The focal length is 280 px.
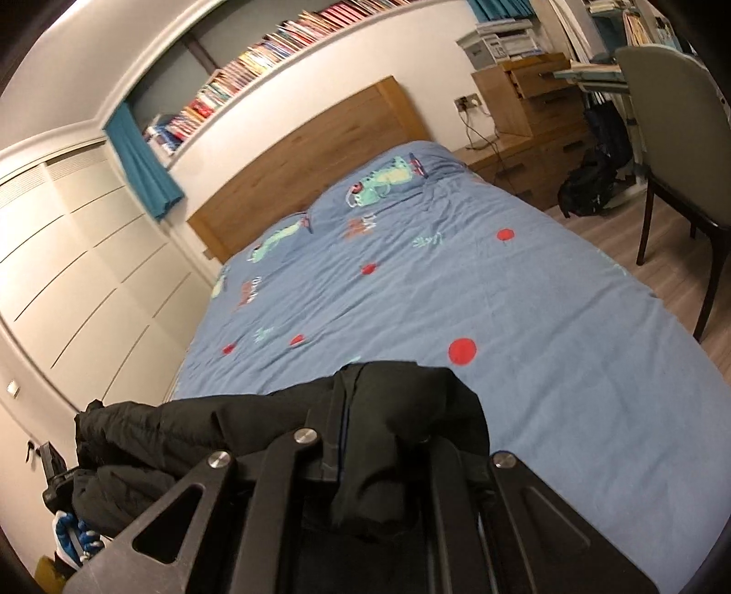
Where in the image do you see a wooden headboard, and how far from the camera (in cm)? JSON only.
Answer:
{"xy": [311, 155], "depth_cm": 139.2}

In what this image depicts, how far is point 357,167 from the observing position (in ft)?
4.700

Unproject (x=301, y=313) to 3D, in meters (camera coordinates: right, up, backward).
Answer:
(-0.162, -0.016, -0.755)

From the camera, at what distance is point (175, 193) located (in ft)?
4.703

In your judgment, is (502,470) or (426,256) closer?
(502,470)

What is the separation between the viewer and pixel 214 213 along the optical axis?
1563 millimetres

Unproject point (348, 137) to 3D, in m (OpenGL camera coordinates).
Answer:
(-0.071, 0.931, -1.337)

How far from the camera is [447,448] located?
0.078 metres

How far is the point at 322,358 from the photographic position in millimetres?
563

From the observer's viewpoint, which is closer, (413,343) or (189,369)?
(413,343)

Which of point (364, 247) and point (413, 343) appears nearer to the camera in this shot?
point (413, 343)

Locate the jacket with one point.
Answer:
[229,425]

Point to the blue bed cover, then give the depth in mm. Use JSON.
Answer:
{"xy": [503, 297], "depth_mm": 423}

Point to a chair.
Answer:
(672,151)

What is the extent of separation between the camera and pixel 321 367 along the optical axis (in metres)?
0.546

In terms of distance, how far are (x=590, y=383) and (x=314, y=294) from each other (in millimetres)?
695

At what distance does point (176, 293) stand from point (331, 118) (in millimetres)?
1446

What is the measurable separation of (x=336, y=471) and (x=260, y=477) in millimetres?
22

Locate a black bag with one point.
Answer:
[590,182]

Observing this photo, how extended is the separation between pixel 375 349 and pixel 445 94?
1.550 meters

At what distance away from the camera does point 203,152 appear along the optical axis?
135.8 cm

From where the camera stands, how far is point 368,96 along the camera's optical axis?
1.198m
